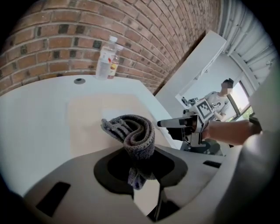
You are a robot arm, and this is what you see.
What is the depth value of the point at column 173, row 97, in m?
0.895 m
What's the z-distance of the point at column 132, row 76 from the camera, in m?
0.554 m
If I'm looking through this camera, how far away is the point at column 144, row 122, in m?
0.094 m
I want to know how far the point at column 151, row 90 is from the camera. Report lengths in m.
0.994 m
